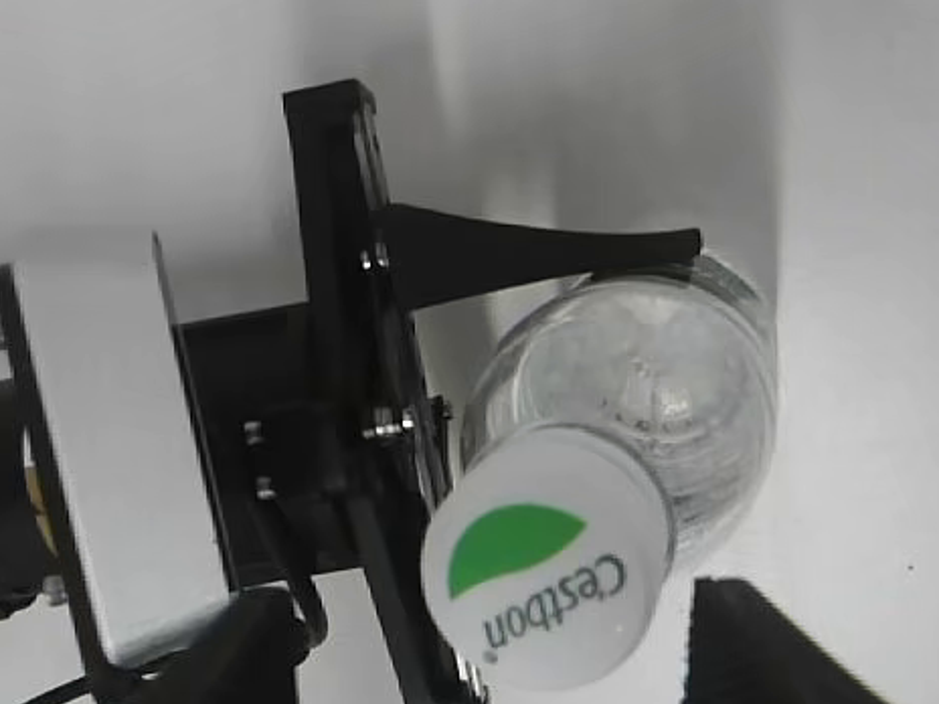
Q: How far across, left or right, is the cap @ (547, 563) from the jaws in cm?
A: 0.6 cm to the right
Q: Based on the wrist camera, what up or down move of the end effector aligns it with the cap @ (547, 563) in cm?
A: 1.3 cm up
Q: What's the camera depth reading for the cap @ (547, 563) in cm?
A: 11.6 cm
